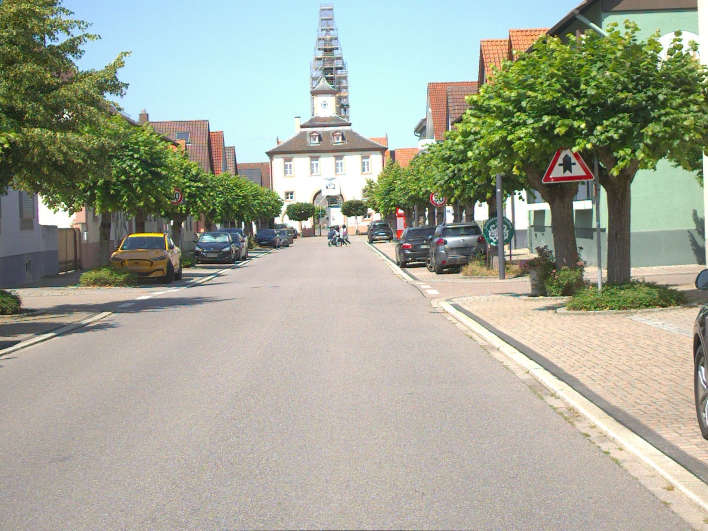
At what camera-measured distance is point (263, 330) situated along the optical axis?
74.7ft

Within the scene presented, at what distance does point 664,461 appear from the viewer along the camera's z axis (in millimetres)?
9903

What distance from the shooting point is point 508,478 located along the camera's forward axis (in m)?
9.44

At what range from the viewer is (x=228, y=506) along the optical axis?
8435 mm

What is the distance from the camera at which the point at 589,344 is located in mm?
18728

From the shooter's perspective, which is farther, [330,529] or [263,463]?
[263,463]

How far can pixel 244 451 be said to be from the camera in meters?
10.6

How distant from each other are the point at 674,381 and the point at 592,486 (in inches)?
219

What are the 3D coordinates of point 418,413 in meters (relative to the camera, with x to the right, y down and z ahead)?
(0.54, 1.23, 12.70)

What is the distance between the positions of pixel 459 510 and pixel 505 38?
215 feet

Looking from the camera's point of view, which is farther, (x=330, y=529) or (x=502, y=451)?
(x=502, y=451)

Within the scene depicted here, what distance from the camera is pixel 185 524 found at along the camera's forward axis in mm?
7919

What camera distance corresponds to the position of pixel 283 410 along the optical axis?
12.9 metres

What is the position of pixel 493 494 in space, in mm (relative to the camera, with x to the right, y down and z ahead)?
(817, 1339, 8919)

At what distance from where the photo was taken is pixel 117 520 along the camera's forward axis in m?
8.06

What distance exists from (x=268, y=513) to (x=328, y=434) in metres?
3.12

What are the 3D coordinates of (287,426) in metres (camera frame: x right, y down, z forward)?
(-0.52, 1.25, 11.85)

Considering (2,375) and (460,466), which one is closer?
(460,466)

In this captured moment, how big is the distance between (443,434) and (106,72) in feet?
67.9

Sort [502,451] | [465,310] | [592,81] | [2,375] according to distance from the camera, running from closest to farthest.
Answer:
1. [502,451]
2. [2,375]
3. [592,81]
4. [465,310]

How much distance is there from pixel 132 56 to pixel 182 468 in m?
21.7

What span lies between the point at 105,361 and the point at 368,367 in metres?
3.69

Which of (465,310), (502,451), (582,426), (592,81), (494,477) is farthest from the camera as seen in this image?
(465,310)
